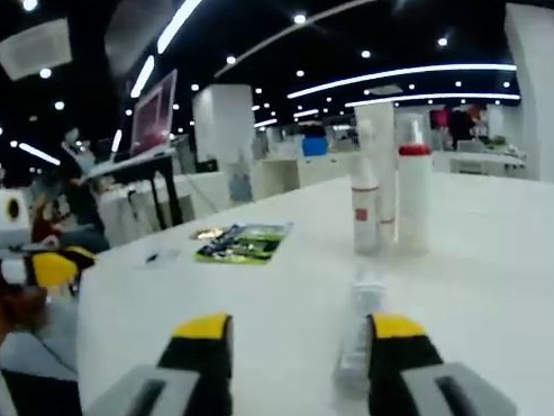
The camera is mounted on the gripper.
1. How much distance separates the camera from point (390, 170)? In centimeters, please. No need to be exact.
26 centimeters
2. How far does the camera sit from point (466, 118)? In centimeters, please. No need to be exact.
275 centimeters
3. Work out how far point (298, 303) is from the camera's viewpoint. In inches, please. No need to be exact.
8 inches
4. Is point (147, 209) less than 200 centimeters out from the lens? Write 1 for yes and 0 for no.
1
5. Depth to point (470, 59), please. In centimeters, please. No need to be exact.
259 centimeters
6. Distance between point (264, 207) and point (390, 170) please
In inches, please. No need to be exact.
15 inches
